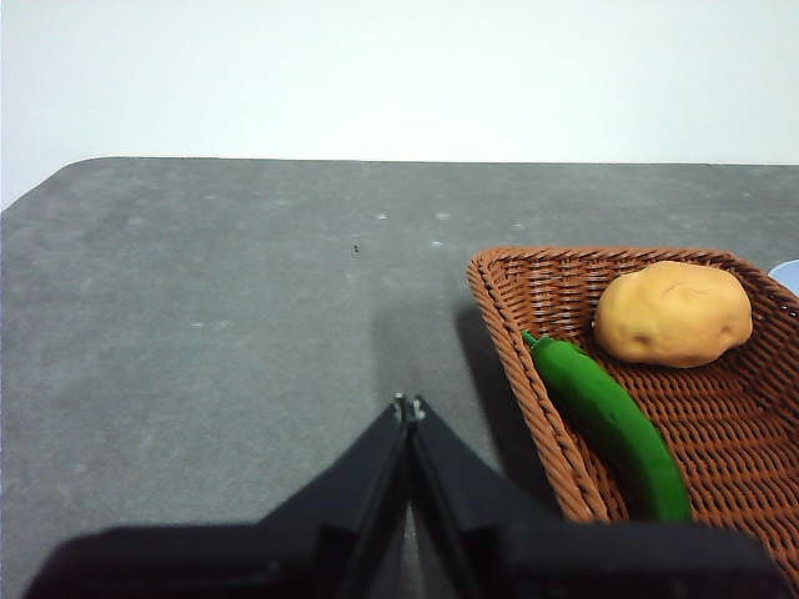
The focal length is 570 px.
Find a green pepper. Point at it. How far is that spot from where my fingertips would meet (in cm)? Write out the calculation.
Where the fingertips would meet: at (408, 414), depth ≈ 13.3 cm
Green pepper: at (612, 426), depth ≈ 27.3 cm
Ahead = object depth - fingertip depth = 27.3 - 13.3 = 14.0 cm
Right of the fingertips ≈ 9.8 cm
Down from the fingertips ≈ 3.4 cm
Straight-line distance = √(ahead² + right² + down²) = √(14.0² + 9.8² + 3.4²) = 17.4 cm
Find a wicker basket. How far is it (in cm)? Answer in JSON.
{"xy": [524, 362], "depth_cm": 26.9}
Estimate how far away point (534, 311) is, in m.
0.387
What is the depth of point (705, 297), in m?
0.326
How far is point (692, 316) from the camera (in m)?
0.323
